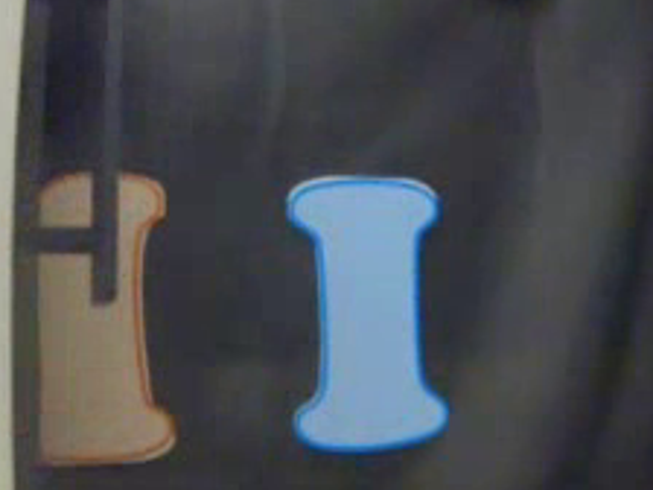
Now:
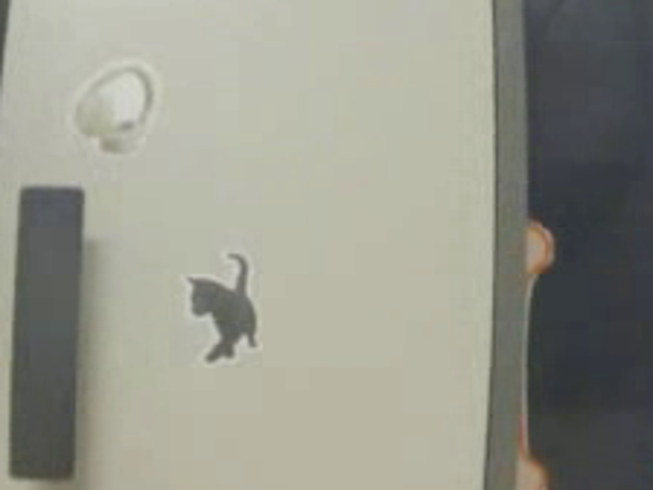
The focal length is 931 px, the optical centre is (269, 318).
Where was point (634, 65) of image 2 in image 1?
[250, 35]
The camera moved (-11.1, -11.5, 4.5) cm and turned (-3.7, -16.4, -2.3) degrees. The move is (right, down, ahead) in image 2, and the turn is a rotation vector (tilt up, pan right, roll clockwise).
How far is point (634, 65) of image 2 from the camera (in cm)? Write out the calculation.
Same point in image 1: (250, 35)
Lens distortion: too large to triangulate
Depth by eye ≈ 87.3 cm
